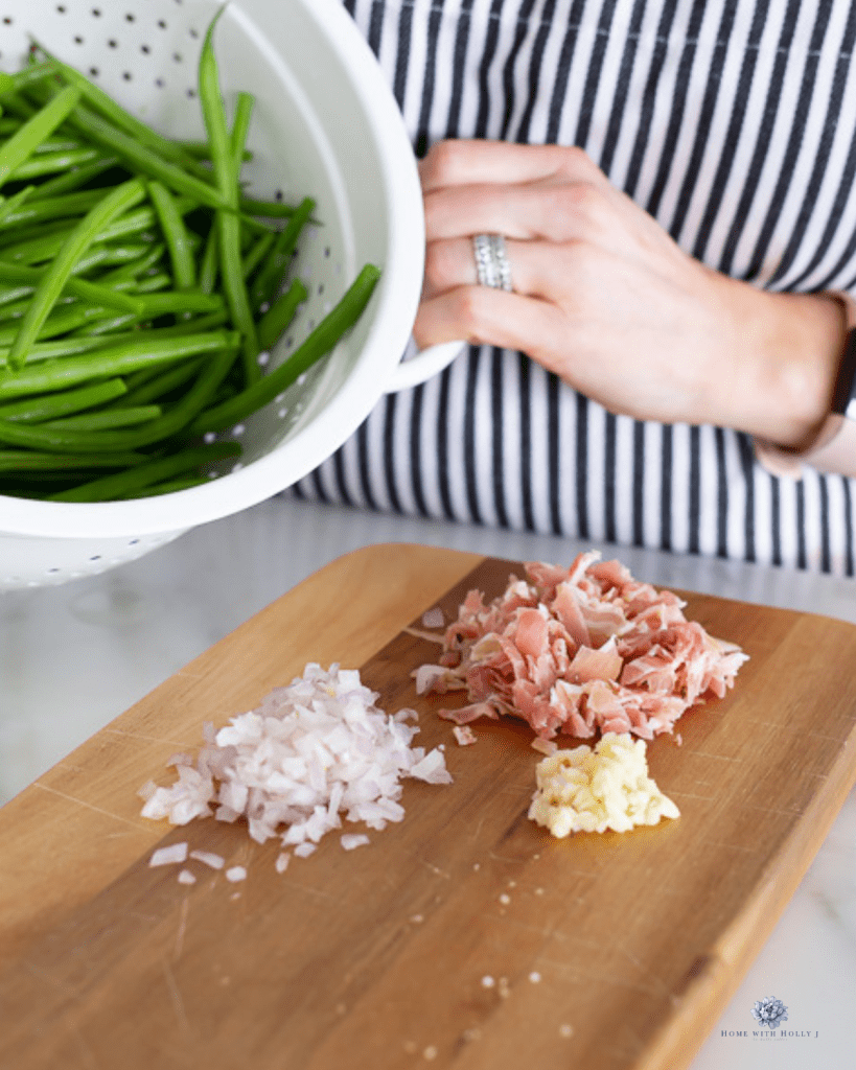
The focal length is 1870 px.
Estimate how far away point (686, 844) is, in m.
0.517
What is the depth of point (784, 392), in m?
0.696
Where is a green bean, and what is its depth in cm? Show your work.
Location: (228, 196)
Endpoints: (218, 10), (251, 380)
Size in the image = sqrt((251 - 218)**2 + (380 - 10)**2) = 371 px
Physical size ~ 12.5 cm
Depth = focal length * physical size / size in the image = 1870 * 12.5 / 371 = 63.0 cm
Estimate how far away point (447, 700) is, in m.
0.581
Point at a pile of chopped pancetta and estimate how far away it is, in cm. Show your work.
Location: (581, 654)
Endpoints: (420, 667), (745, 657)
Size in the image = sqrt((745 - 420)**2 + (667 - 657)**2) = 325 px
Physical size ~ 10.0 cm
Depth = focal length * physical size / size in the image = 1870 * 10.0 / 325 = 57.5 cm
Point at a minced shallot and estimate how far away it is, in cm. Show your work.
Location: (302, 763)
Endpoints: (145, 797), (439, 750)
Size in the image = sqrt((439 - 145)**2 + (797 - 750)**2) = 298 px
Physical size ~ 8.4 cm
Depth = focal length * physical size / size in the image = 1870 * 8.4 / 298 = 52.7 cm
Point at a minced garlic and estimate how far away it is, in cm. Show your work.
Location: (598, 789)
Endpoints: (532, 796), (656, 786)
Size in the image = sqrt((656 - 532)**2 + (796 - 786)**2) = 124 px
Physical size ~ 3.5 cm
Depth = focal length * physical size / size in the image = 1870 * 3.5 / 124 = 52.8 cm
